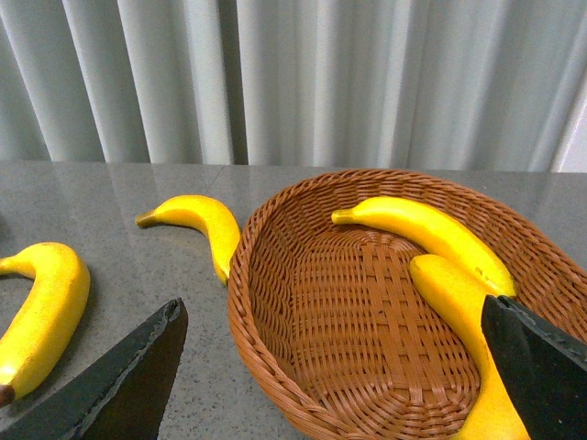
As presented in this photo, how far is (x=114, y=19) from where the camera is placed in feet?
1.832

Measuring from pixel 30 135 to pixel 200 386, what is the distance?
0.646m

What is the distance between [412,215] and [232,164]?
0.360 metres

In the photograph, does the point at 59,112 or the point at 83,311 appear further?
the point at 59,112

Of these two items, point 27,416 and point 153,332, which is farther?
point 153,332

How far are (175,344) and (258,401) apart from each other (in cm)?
18.1

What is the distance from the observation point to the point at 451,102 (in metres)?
0.593

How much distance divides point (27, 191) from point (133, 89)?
0.233m

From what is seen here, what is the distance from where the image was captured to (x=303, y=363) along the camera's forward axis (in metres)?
0.258

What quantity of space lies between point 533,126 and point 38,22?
793 millimetres

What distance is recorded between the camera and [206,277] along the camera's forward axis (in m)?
0.364

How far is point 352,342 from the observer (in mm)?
276

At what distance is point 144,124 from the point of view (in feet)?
2.035

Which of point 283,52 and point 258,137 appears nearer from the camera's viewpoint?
point 283,52

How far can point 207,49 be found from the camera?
54.8cm

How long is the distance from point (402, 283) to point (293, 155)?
385 mm

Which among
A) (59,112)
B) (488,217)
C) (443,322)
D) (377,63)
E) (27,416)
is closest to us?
(27,416)

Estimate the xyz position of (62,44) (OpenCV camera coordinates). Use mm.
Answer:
(-369, -287, 576)

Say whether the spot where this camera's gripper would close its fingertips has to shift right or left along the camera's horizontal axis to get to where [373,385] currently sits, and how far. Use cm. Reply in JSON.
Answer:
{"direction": "right", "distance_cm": 4.5}

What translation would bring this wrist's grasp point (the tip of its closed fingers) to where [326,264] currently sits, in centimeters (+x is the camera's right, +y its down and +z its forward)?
(2.4, 1.7, 25.9)

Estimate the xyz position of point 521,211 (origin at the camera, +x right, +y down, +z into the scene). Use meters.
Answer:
(0.306, -0.018, 0.489)

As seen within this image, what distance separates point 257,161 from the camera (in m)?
0.643

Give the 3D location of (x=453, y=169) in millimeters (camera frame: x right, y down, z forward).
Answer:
(280, -98, 641)

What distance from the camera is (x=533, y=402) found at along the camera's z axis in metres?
0.083

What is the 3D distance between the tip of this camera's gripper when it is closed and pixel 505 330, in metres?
0.047

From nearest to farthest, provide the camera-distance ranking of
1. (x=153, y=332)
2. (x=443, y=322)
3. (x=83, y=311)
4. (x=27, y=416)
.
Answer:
(x=27, y=416) → (x=153, y=332) → (x=443, y=322) → (x=83, y=311)

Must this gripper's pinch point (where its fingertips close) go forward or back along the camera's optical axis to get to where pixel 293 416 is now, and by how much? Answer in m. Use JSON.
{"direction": "forward", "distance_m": 0.072}
